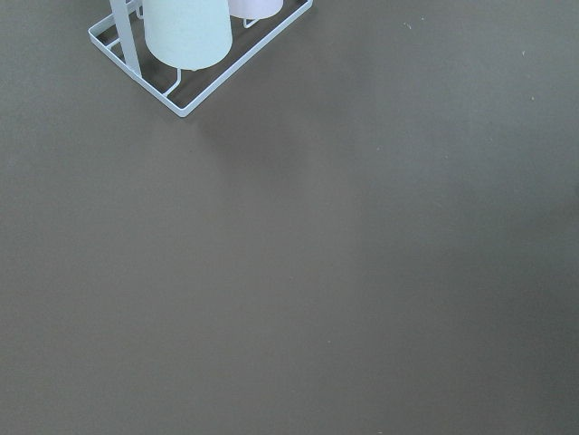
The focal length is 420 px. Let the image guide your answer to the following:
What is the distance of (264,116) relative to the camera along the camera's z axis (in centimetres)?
44.9

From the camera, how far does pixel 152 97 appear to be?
0.429m

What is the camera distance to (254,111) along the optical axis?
44.9 cm

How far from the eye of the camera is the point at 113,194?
39.2cm

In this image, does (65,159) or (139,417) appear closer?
(139,417)

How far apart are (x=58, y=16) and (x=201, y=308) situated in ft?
1.103

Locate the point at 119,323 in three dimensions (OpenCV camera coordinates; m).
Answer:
(-0.145, 0.089, 0.360)

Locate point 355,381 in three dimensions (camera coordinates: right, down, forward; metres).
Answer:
(0.061, 0.149, 0.387)

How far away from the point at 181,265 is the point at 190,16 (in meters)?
0.207

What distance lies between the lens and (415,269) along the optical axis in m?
0.433

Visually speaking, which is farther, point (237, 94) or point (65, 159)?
point (237, 94)

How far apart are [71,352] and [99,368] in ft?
0.088

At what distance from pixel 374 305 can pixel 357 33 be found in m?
0.326

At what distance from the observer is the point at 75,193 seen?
38.5cm

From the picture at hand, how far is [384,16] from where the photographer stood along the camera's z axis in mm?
527

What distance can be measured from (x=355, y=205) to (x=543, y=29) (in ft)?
1.325

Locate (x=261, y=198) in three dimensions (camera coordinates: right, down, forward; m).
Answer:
(-0.029, -0.022, 0.421)

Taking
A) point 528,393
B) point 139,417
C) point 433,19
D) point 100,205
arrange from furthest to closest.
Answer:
point 433,19 → point 528,393 → point 100,205 → point 139,417

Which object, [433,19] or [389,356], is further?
[433,19]

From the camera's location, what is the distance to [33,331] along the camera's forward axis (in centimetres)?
34.5

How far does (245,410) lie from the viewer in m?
0.360

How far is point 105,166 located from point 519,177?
17.97 inches

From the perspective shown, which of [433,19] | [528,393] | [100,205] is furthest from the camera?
[433,19]
